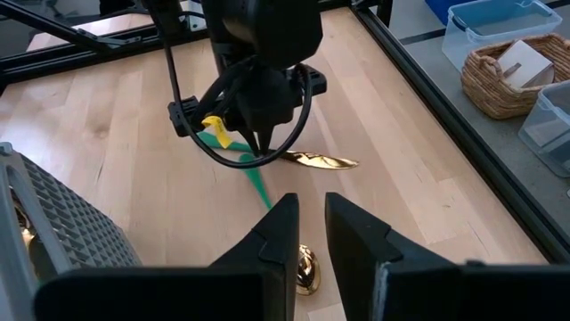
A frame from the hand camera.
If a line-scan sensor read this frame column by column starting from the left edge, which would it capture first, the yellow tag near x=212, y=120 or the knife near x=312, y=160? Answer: The yellow tag.
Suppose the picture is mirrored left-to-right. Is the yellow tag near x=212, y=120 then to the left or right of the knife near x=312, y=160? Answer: Right.
